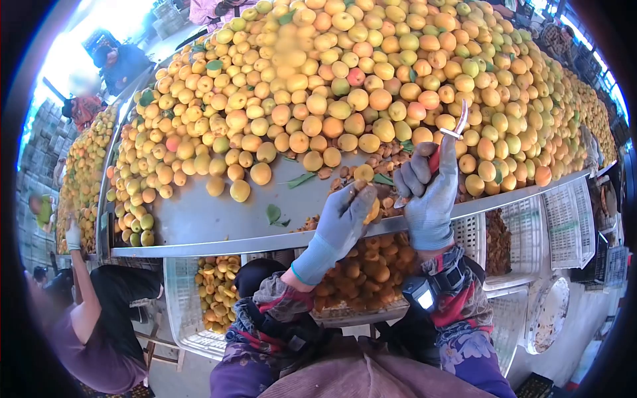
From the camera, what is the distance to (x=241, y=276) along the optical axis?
1.076ft

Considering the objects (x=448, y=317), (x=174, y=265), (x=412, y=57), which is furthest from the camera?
(x=174, y=265)

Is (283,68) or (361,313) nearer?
(283,68)

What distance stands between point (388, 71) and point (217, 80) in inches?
16.36

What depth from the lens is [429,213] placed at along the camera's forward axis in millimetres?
225

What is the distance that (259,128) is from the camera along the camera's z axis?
0.407 metres

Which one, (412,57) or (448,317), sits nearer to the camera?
(448,317)

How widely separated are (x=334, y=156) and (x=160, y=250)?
45.2cm

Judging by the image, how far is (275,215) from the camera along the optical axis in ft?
1.299

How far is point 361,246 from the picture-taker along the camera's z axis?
1.856 feet

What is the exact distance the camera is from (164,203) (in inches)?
17.50

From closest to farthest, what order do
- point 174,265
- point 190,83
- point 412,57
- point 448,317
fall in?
point 448,317 < point 412,57 < point 190,83 < point 174,265

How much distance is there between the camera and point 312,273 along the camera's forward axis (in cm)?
25.1

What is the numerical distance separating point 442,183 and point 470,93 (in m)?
0.303

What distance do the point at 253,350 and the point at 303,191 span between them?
310 millimetres

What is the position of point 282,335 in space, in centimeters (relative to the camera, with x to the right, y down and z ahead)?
(-7.0, 20.9, 26.0)

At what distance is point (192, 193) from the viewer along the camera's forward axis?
17.35 inches

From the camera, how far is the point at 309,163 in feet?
1.308

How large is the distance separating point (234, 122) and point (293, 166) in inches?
6.75

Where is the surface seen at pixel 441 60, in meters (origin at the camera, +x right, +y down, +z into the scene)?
(0.250, -0.308, 0.316)

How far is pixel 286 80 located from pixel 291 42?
0.098 meters

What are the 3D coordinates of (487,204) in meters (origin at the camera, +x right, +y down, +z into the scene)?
(0.332, 0.007, 0.329)
